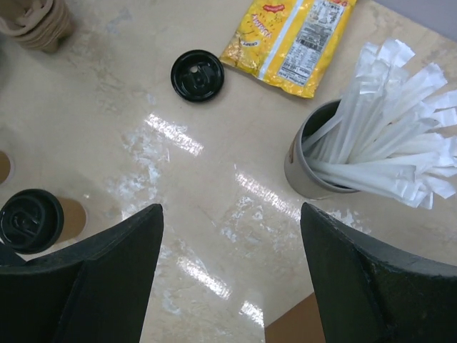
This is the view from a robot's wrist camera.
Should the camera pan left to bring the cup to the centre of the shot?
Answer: yes
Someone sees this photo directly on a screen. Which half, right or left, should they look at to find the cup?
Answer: left
